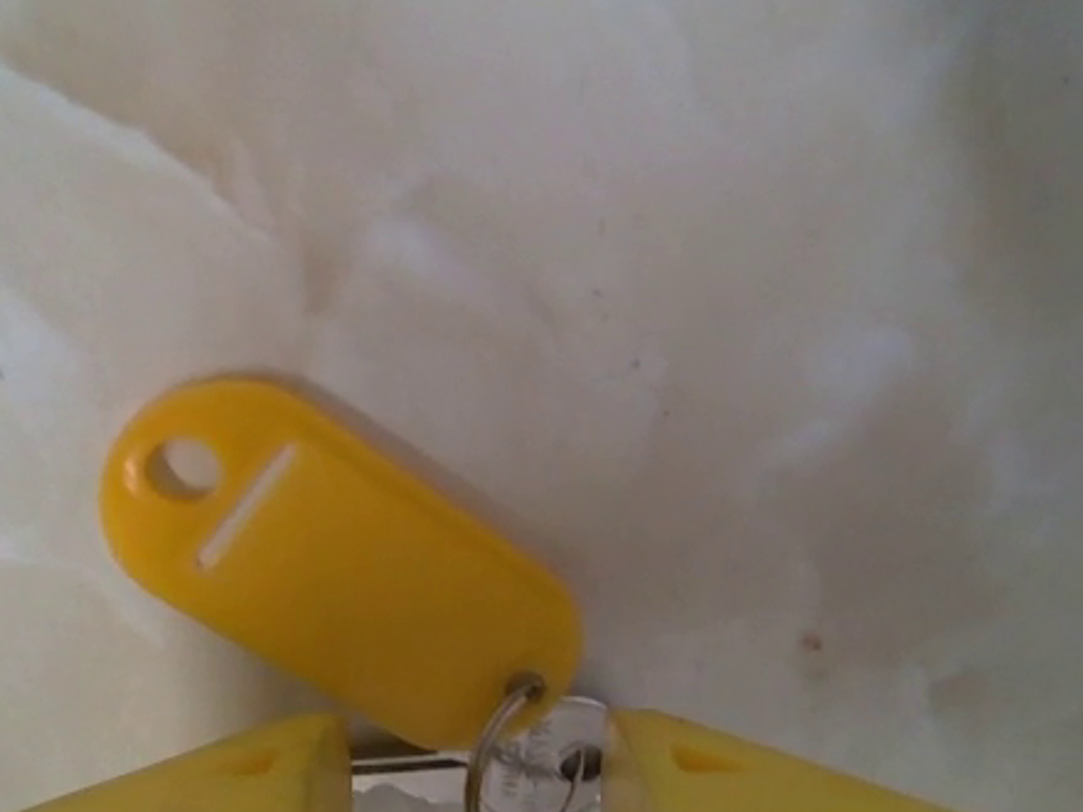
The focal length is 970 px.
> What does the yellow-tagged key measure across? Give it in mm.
Width-wise, the yellow-tagged key comes in at 22 mm.
